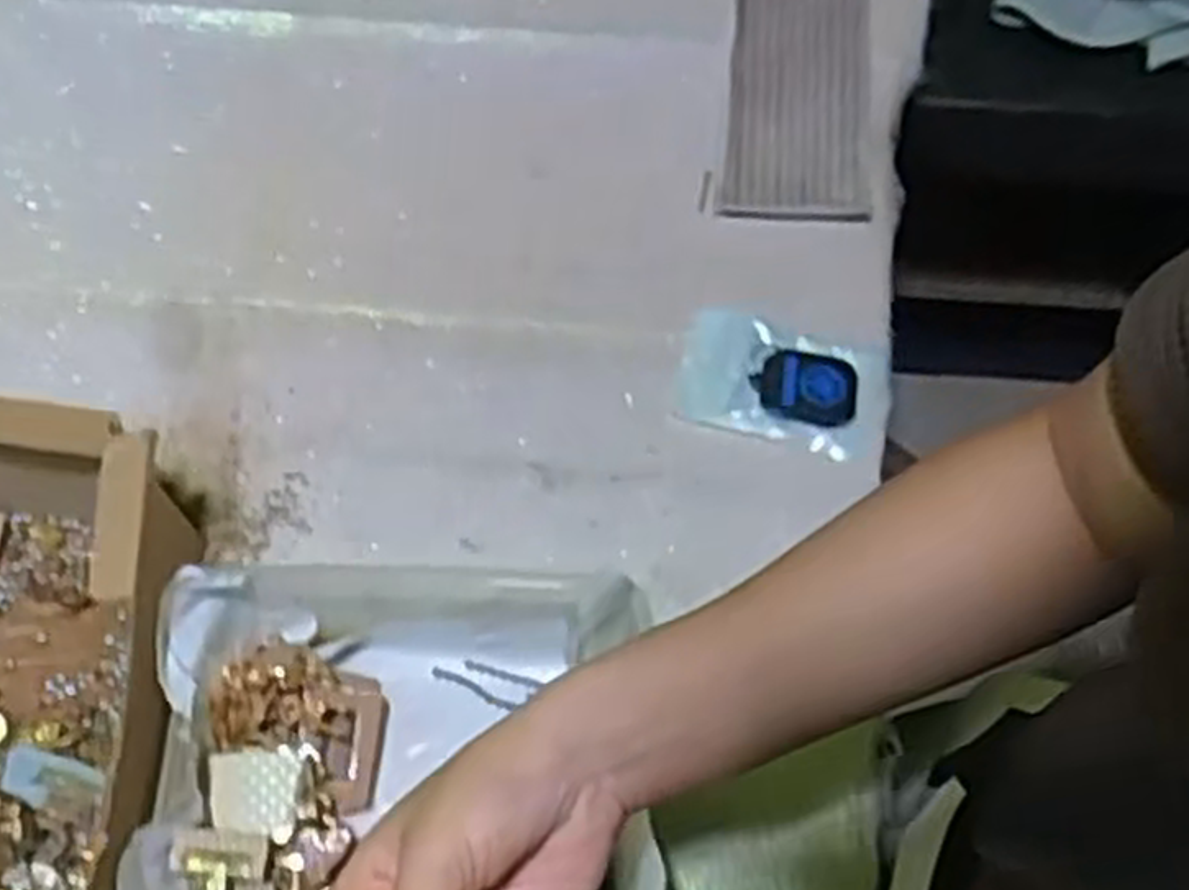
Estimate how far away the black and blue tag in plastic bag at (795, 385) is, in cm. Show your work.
Endpoints: (681, 357), (889, 414)
Physical size: about 11.0 cm
Size in pixels = sqrt((889 - 681)^2 + (414 - 357)^2) = 216 px
Focal length: about 1310 px
Distance from the camera = focal length * physical size / size in pixels = 1310 * 11.0 / 216 = 66.7 cm
